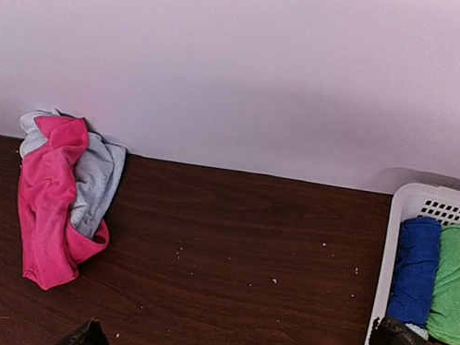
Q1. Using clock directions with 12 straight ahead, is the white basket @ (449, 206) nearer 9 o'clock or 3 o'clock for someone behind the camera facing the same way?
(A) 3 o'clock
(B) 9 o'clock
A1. A

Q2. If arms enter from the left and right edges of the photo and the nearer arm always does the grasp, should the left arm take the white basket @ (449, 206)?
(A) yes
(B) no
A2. B

